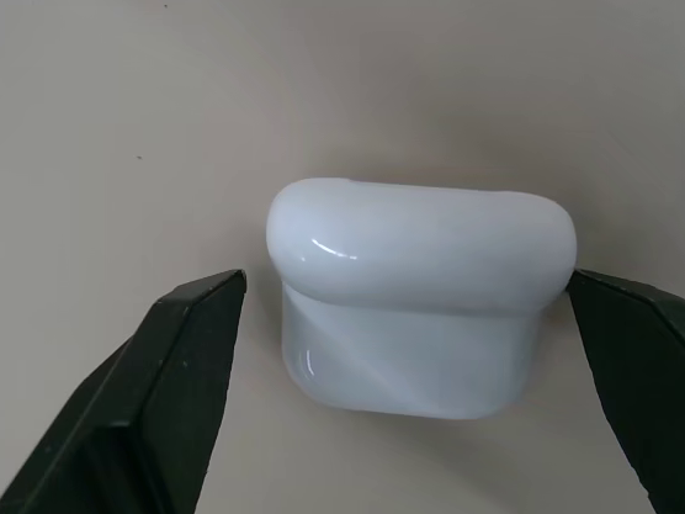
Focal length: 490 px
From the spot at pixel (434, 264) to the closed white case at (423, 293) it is 0.6 centimetres.
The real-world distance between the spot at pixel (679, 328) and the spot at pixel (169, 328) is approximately 7.3 centimetres.
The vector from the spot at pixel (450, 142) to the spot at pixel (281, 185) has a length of 3.6 centimetres.
